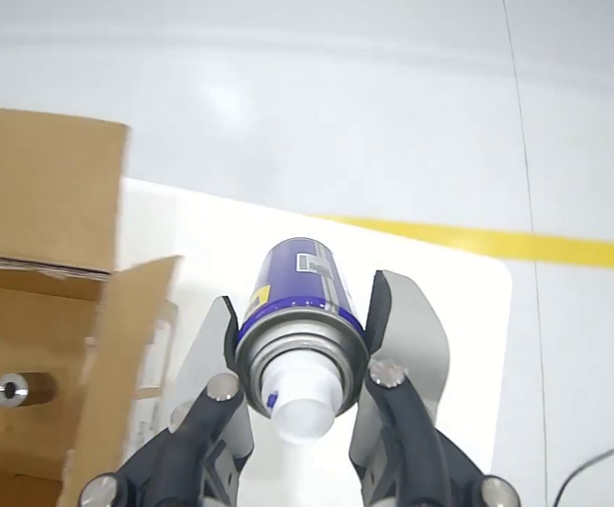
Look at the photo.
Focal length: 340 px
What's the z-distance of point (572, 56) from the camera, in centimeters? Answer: Its depth is about 138.3 cm.
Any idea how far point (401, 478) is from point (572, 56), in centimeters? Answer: It comes to 190.0 cm.
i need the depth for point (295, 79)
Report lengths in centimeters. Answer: It's 133.3 cm away.
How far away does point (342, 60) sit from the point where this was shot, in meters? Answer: Looks like 1.363 m.
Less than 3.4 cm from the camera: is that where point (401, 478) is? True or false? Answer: False
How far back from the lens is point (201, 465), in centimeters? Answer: It's about 6.8 cm away.
